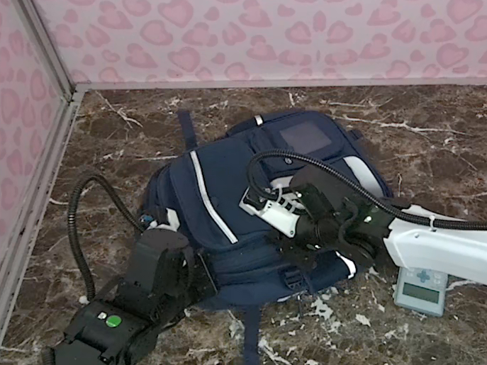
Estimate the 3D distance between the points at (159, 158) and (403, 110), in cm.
54.0
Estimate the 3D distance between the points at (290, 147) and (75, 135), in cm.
48.3
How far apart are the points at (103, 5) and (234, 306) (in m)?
0.665
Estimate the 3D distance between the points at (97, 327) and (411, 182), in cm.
67.2
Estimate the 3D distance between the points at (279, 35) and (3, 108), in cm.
57.4
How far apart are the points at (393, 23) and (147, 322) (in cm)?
80.0
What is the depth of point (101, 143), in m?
1.131
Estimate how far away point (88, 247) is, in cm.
97.5
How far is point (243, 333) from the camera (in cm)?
87.5
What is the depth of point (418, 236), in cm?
59.9
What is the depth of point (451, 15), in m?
1.138
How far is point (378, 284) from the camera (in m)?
0.923
